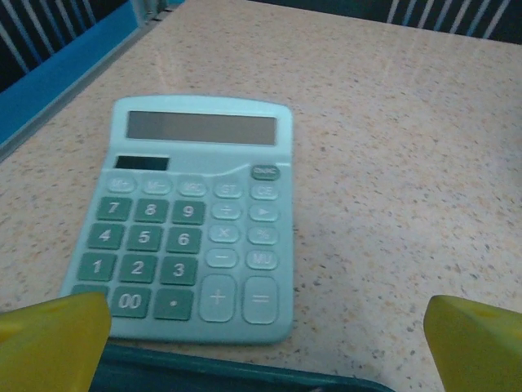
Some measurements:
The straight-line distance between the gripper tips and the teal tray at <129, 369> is nine centimetres.
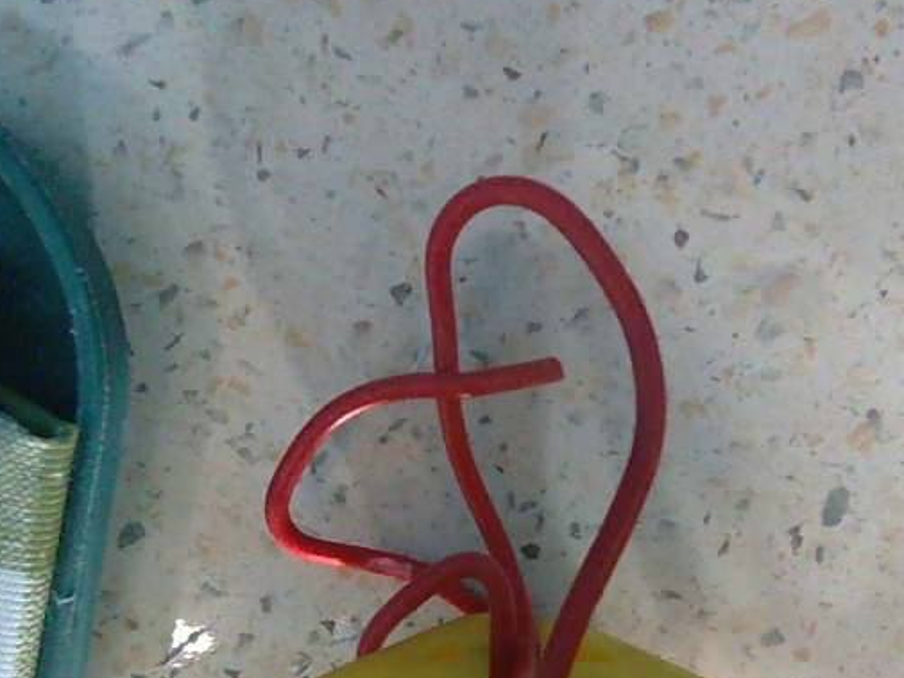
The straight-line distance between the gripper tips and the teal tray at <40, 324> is seven centimetres.
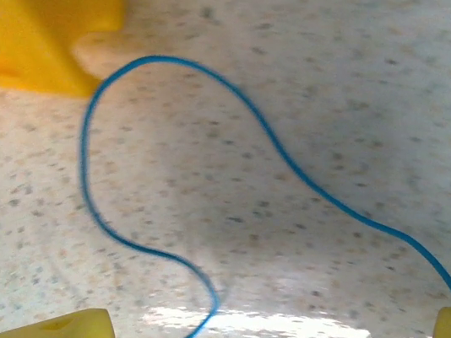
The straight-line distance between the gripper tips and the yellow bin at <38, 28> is nine centimetres.
